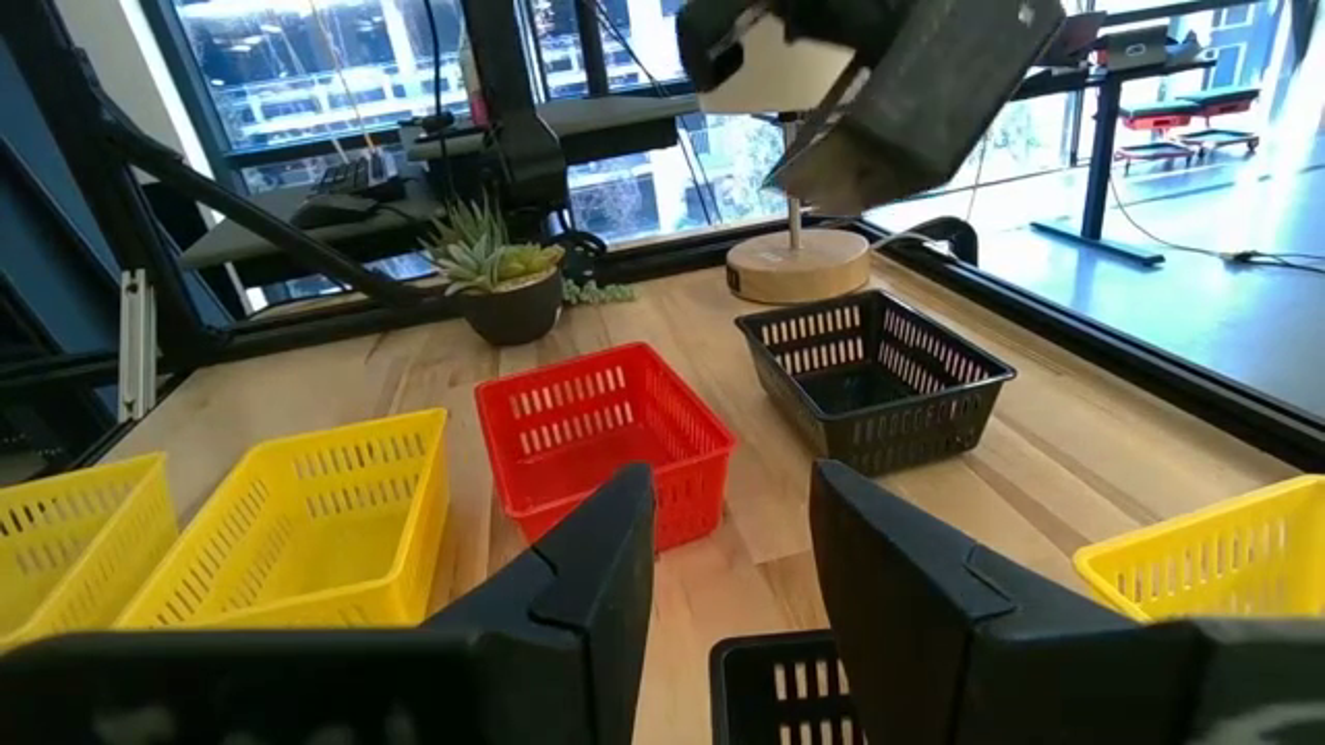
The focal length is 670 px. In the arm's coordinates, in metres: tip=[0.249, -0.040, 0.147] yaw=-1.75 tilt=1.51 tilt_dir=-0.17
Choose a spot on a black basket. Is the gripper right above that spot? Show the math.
Black basket: pixel (880, 383)
Where the gripper would land: below the image
Offset right in the image: about 0.118 m
Offset up in the image: about 0.336 m
Image right, in the arm's axes = (cos(yaw), sin(yaw)) = (cos(-1.75), sin(-1.75)) = (-0.178, -0.984)
Image up, in the arm's axes = (-sin(yaw), cos(yaw)) = (0.984, -0.178)
Move = offset right * image right + offset up * image up = 0.118 * (-0.178, -0.984) + 0.336 * (0.984, -0.178) = (0.310, -0.176) m
New position = tip + move = (0.249, -0.040) + (0.310, -0.176) = (0.559, -0.216) m
Length of the move = sqrt(0.310^2 + (-0.176)^2) = 0.356 m
Lined up (within 0.02 m)? 0.356 >= 0.02, so no
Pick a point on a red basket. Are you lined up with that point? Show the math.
Red basket: pixel (601, 412)
Where the gripper would land: below the image
Offset right in the image: about -0.075 m
Offset up in the image: about 0.308 m
Image right, in the arm's axes = (cos(yaw), sin(yaw)) = (cos(-1.75), sin(-1.75)) = (-0.178, -0.984)
Image up, in the arm's axes = (-sin(yaw), cos(yaw)) = (0.984, -0.178)
Move = offset right * image right + offset up * image up = -0.075 * (-0.178, -0.984) + 0.308 * (0.984, -0.178) = (0.316, 0.019) m
New position = tip + move = (0.249, -0.040) + (0.316, 0.019) = (0.565, -0.021) m
Length of the move = sqrt(0.316^2 + 0.019^2) = 0.317 m
Lined up (within 0.02 m)? 0.317 >= 0.02, so no
